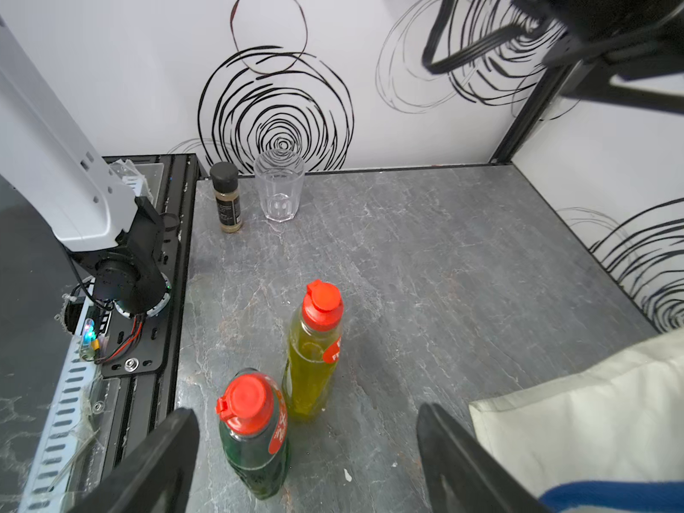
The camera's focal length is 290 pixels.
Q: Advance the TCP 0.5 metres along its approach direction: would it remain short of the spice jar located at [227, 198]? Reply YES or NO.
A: NO
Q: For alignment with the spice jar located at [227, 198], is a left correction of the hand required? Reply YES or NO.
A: YES
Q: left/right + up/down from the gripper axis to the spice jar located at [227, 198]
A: left 0.125 metres; down 0.034 metres
